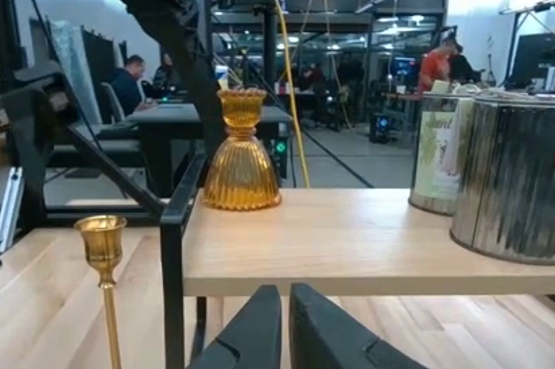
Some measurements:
(1) tcp to the gold candlestick near [100, 229] along the approach axis, how far
[cm] Answer in JSON.
Solution: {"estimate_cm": 16.1}
(2) tcp to the silver can near [546, 136] along the approach axis, how far
[cm] Answer in JSON.
Solution: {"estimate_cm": 14.2}
(3) Is the silver can near [546, 136] right of the gripper or left of it? Answer in JSON.
Solution: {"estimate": "right"}
(4) The silver can near [546, 136]: how far above or below the gripper axis, as the wrist camera sees it, in cm? Answer in JSON. Positive means down.
Solution: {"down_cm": -1.9}
(5) The gold candlestick near [100, 229], left of the hand or right of it? Answer in JSON.
Solution: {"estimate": "left"}
